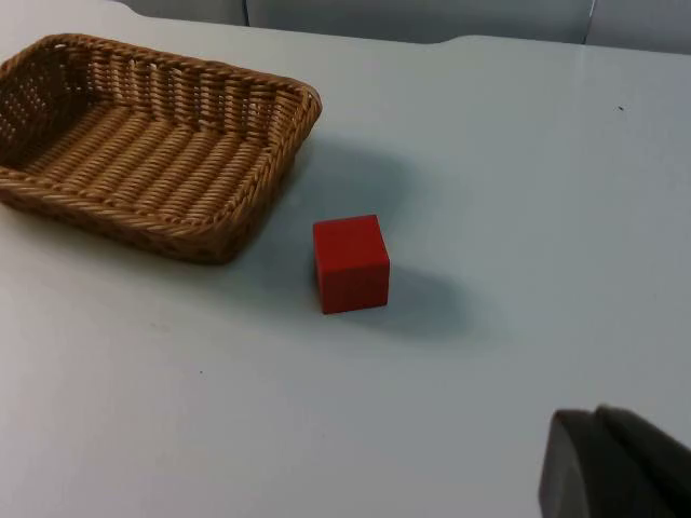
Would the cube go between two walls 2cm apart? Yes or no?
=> no
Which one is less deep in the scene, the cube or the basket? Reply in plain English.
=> The cube is closer to the camera.
